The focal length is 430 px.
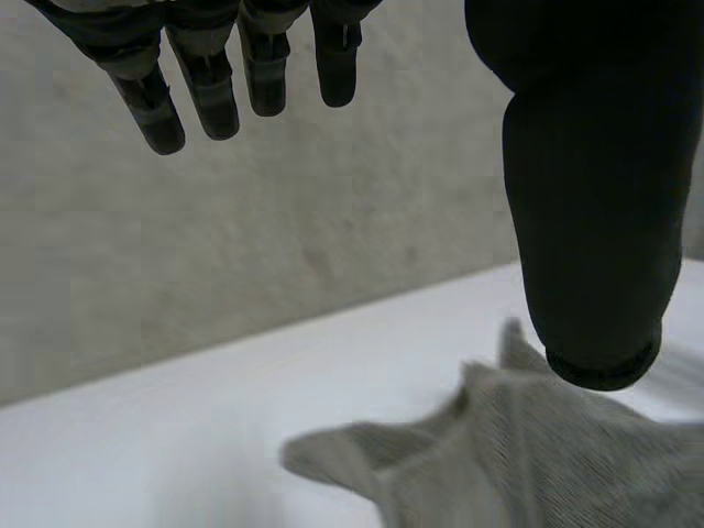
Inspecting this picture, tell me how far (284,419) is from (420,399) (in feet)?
0.522

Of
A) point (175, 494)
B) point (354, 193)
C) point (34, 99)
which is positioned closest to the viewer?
point (175, 494)

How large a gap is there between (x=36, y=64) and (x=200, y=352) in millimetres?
439

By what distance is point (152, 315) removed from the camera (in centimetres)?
64.4

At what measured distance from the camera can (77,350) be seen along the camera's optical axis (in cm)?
61.5

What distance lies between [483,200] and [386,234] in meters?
0.211

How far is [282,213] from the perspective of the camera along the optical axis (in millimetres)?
685

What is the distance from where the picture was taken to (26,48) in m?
0.522

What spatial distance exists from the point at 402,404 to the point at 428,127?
479 millimetres

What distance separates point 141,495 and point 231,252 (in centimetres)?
35.3

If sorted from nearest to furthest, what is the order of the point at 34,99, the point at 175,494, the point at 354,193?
1. the point at 175,494
2. the point at 34,99
3. the point at 354,193

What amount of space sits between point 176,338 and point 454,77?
0.633m

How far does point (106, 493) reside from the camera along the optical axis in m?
0.422

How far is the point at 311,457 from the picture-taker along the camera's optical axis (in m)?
0.400

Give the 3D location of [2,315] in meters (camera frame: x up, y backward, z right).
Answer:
(-0.064, -0.572, -0.468)

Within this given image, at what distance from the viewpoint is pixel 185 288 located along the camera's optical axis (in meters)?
0.654

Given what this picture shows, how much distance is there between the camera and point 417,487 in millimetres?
343

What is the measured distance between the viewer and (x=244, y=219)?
66.5 centimetres

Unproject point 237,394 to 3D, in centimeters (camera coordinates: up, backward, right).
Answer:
(-16.4, -55.8, -15.0)

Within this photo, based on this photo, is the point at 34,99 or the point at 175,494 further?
the point at 34,99

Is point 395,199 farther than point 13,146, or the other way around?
point 395,199

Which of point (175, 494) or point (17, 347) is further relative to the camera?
point (17, 347)

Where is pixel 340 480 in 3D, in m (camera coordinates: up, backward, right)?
(-0.190, -0.385, -0.011)
